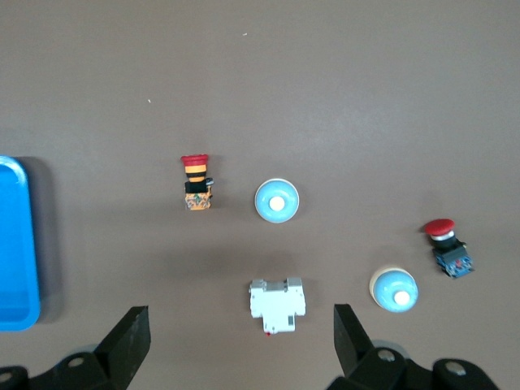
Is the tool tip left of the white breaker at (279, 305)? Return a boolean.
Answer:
true
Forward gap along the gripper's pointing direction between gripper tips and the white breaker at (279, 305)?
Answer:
266 millimetres
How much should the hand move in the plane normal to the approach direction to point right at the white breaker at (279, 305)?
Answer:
right by 38 millimetres, down by 127 millimetres
